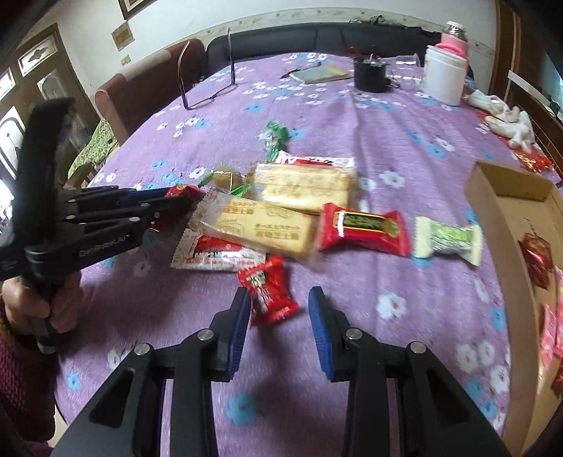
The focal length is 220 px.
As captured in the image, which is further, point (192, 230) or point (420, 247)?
point (192, 230)

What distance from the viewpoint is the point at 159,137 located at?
295 mm

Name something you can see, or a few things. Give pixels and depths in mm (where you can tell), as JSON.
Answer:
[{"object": "red bar", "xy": [362, 229], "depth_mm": 134}, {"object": "small red candy", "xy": [269, 295], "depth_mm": 126}, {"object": "cardboard box", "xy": [503, 211]}, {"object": "pale green bar", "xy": [449, 240], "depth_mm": 117}]

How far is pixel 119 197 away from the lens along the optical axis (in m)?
0.153

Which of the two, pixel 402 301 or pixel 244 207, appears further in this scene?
pixel 244 207

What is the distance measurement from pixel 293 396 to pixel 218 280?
0.093 metres

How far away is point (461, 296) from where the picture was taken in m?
0.108

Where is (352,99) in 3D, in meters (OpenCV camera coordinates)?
(0.107, -0.200, 0.256)

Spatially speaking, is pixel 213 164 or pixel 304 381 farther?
pixel 213 164

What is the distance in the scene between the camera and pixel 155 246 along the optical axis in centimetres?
17.4

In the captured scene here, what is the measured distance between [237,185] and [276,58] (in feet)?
1.883

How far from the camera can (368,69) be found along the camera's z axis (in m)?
0.254

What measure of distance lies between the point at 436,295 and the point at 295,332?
0.323ft

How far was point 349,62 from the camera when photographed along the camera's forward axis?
0.384 metres

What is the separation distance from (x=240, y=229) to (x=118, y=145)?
1.758 m

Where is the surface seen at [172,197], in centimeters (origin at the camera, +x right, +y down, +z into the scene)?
(-9.0, -3.3, 16.5)

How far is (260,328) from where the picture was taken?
0.411ft

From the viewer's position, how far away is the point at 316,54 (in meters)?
0.419
